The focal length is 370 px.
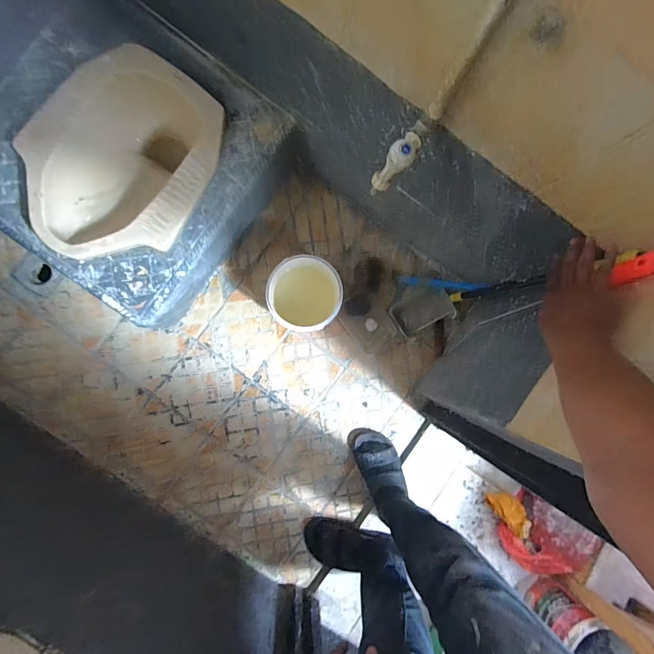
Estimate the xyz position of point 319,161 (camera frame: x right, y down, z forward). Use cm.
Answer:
(-2.0, -43.1, 96.5)

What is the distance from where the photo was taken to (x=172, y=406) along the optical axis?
40.25 inches

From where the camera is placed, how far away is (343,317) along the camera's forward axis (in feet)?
3.474

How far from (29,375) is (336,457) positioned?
33.95 inches

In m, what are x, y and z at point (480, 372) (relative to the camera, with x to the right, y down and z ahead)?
(0.338, 0.102, 0.814)

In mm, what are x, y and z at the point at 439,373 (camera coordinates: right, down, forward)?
(298, 124, 975)

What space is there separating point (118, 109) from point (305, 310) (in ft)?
2.079

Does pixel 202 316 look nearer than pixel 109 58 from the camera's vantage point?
No

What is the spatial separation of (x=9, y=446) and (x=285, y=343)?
725mm

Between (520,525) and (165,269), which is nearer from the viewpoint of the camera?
(165,269)

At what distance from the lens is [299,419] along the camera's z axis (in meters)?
1.062

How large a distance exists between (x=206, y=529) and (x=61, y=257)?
2.589ft

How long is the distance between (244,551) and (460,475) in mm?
654

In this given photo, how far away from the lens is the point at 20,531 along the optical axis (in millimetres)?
875

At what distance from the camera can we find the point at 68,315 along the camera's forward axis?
3.209 ft

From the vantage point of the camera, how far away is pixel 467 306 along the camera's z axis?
3.642 feet

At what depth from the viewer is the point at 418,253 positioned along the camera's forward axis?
1068mm

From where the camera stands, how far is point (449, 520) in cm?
104.3

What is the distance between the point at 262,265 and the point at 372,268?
312mm

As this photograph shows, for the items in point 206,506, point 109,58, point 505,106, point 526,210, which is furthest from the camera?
point 206,506

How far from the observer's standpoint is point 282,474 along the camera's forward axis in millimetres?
1050

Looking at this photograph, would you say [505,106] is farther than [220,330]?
No

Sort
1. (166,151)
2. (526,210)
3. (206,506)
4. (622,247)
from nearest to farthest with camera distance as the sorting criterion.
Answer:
(622,247) → (526,210) → (166,151) → (206,506)
